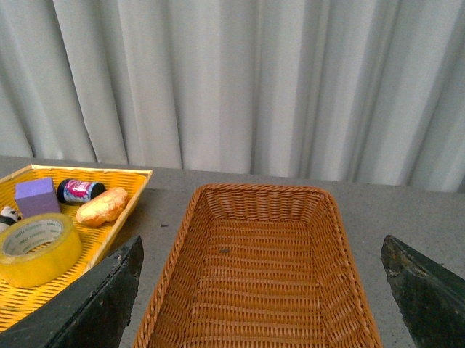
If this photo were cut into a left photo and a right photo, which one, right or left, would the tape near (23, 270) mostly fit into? Left
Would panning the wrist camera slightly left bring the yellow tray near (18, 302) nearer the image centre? Yes
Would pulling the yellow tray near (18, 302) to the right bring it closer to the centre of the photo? Yes
